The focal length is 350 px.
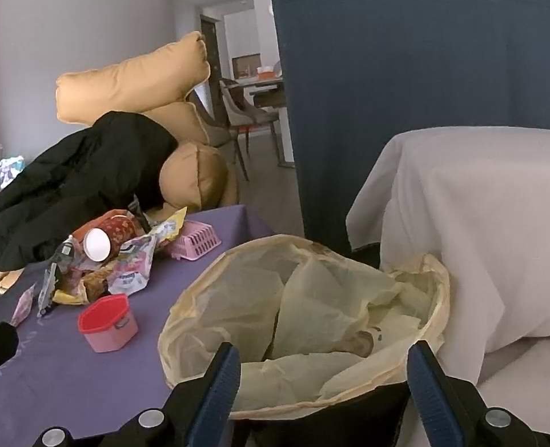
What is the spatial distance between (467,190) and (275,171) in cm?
291.3

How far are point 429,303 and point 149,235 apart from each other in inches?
15.51

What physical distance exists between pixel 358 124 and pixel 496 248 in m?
0.320

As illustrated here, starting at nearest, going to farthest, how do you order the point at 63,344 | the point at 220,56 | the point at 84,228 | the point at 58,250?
the point at 63,344 < the point at 58,250 < the point at 84,228 < the point at 220,56

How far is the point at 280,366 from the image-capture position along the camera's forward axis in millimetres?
269

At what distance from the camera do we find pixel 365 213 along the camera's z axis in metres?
0.579

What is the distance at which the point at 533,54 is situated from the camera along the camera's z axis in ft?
1.360

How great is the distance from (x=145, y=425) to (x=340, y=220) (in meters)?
0.562

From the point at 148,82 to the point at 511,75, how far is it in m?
1.163

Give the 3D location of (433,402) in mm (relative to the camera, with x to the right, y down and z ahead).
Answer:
(43, 49, 81)

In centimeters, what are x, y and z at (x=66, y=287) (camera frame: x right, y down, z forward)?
(-31.7, 8.5, 46.0)

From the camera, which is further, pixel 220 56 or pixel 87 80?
pixel 220 56

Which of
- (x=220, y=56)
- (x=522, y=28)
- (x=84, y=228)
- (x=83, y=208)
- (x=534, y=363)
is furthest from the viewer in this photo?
(x=220, y=56)

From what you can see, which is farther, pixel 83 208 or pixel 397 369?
pixel 83 208

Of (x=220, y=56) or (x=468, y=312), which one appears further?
(x=220, y=56)

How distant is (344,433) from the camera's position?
29.3cm

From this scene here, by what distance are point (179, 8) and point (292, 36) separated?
190.37 inches

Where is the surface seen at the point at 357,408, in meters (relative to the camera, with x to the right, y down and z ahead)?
(0.072, 0.168, 0.283)

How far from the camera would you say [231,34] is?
5.018m

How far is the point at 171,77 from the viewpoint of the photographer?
1.196 meters

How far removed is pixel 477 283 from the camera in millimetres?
245

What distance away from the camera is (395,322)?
28.2cm

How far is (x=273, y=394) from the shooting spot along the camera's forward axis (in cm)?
25.0
